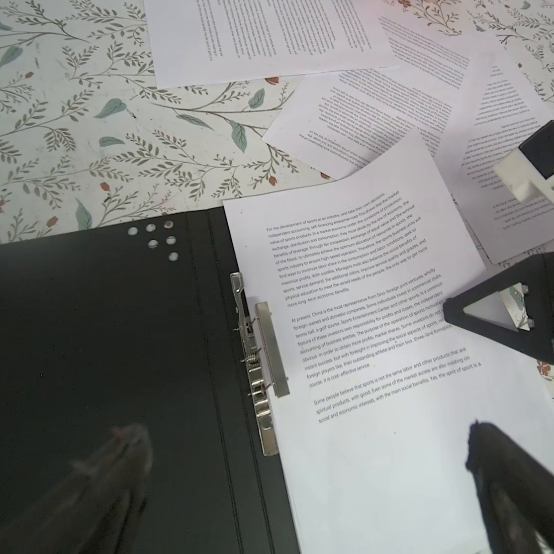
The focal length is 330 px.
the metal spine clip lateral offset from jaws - Left 41 millimeters
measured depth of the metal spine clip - 272 millimeters
